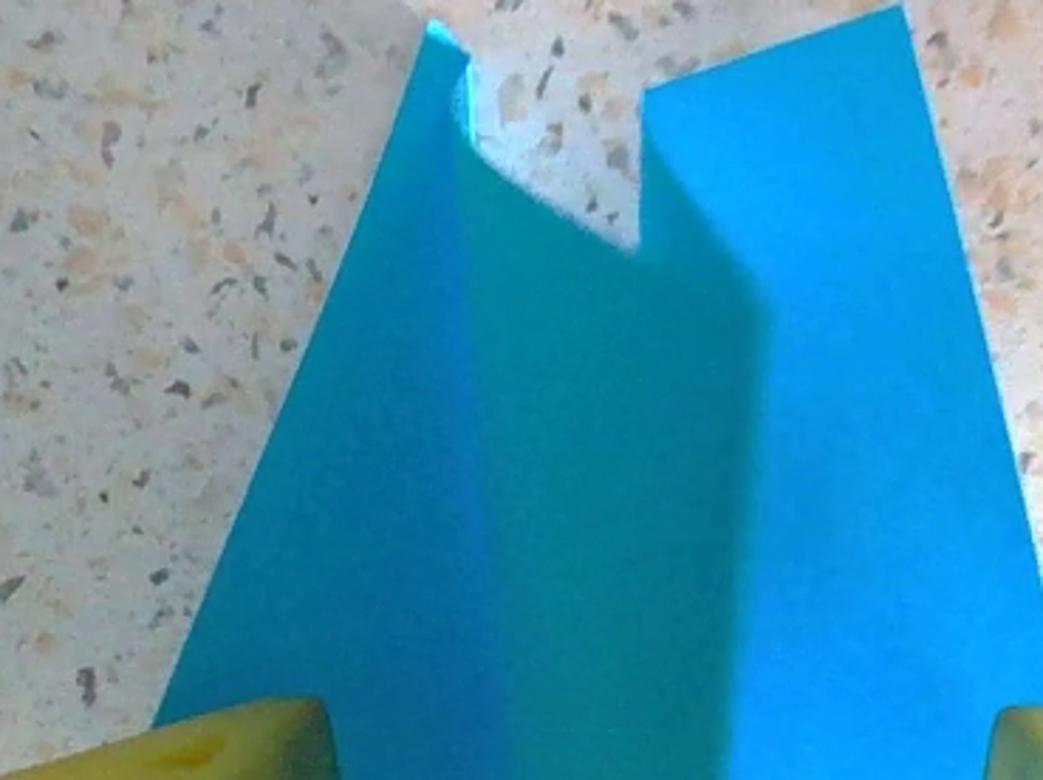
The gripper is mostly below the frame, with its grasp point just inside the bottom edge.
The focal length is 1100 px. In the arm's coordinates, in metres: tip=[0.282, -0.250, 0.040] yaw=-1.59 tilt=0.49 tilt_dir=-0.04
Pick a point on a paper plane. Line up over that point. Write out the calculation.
Paper plane: at (668, 532)
Where the gripper would land: (655, 672)
Offset right in the picture ≈ 0.002 m
Offset up in the picture ≈ 0.016 m
Picture right, in the arm's axes = (cos(yaw), sin(yaw)) = (cos(-1.59), sin(-1.59)) = (-0.019, -1.000)
Picture up, in the arm's axes = (-sin(yaw), cos(yaw)) = (1.000, -0.019)
Move = offset right × picture right + offset up × picture up = 0.002 × (-0.019, -1.000) + 0.016 × (1.000, -0.019) = (0.016, -0.002) m
Target = tip + move = (0.282, -0.250) + (0.016, -0.002) = (0.298, -0.252) m
Length of the move = √(0.016² + (-0.002)²) = 0.016 m
Lined up before the move (within 0.02 m)? 0.016 < 0.02, so yes
